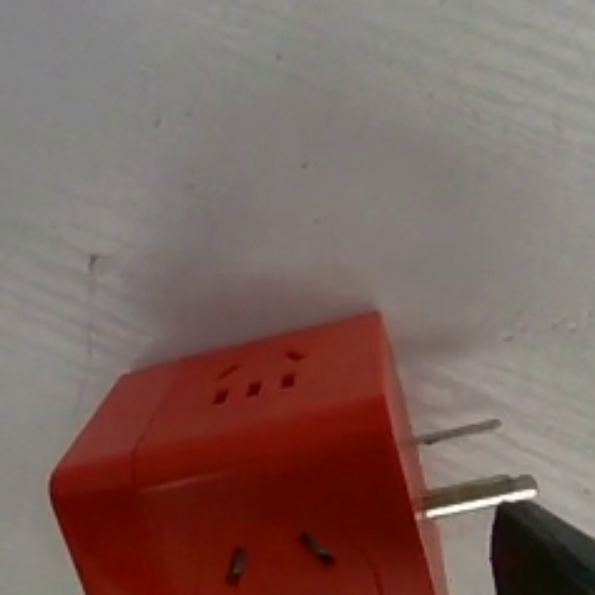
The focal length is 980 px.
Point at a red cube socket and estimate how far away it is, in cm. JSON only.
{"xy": [239, 488], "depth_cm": 15.7}
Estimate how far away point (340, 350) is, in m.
0.186
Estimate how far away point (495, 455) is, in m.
0.214
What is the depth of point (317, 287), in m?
0.206
